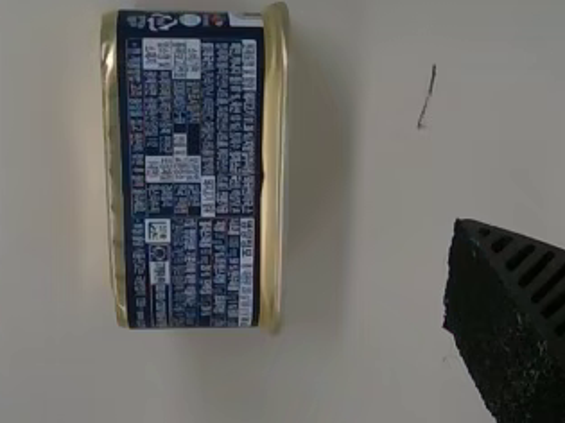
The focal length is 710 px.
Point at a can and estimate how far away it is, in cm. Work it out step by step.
Position in the image: (194, 83)
Edge pixels: (194, 13), (194, 327)
Size in pixels = 327 - 13 = 314 px
Actual size ≈ 9.1 cm
Distance from the camera = focal length · actual size / size in pixels = 710 · 9.1 / 314 = 20.6 cm
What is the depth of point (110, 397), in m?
0.279
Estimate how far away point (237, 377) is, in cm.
28.5
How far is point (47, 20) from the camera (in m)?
0.233
